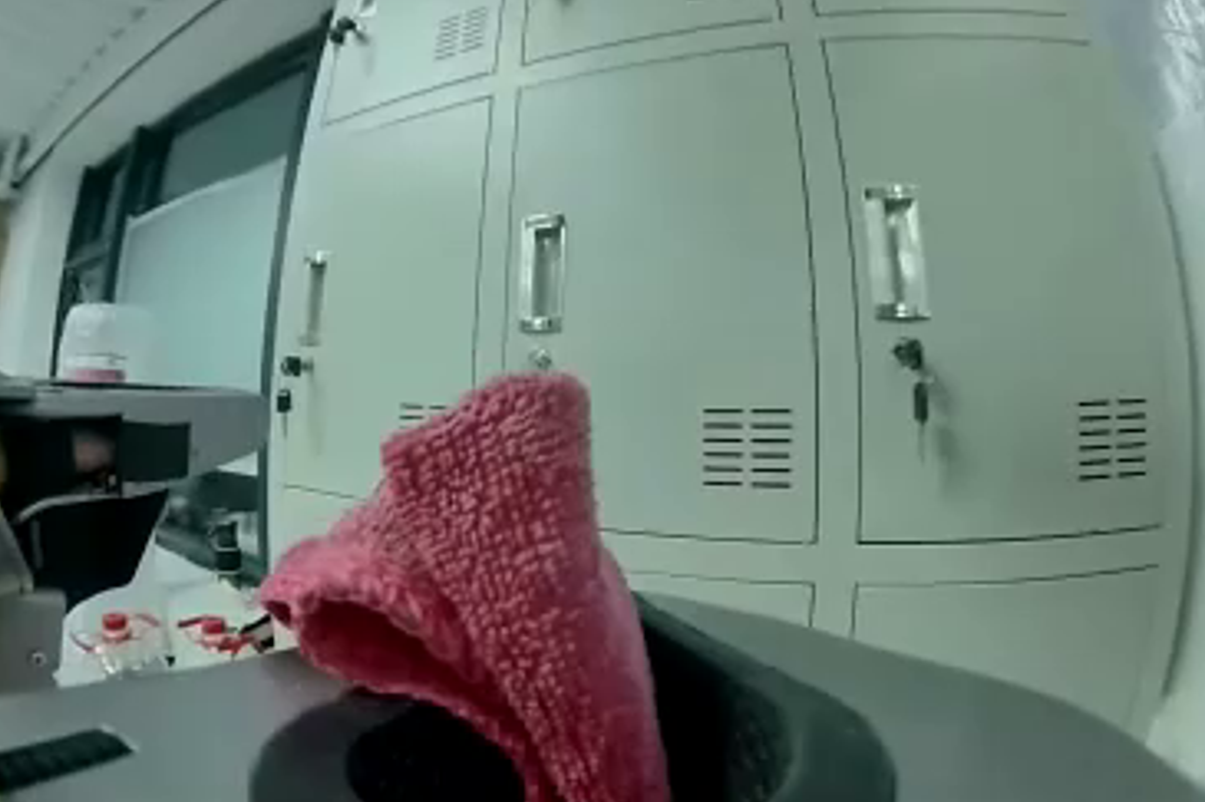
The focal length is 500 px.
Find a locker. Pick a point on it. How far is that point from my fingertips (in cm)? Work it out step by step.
Where the fingertips would meet: at (562, 589), depth ≈ 10.7 cm
Locker: at (661, 232), depth ≈ 40.5 cm
Ahead = object depth - fingertip depth = 40.5 - 10.7 = 29.8 cm
Right of the fingertips ≈ 6.4 cm
Down from the fingertips ≈ -15.5 cm
Straight-line distance = √(ahead² + right² + down²) = √(29.8² + 6.4² + (-15.5)²) = 34.2 cm
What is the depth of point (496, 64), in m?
0.48
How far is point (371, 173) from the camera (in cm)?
52.0
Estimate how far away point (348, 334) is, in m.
0.50
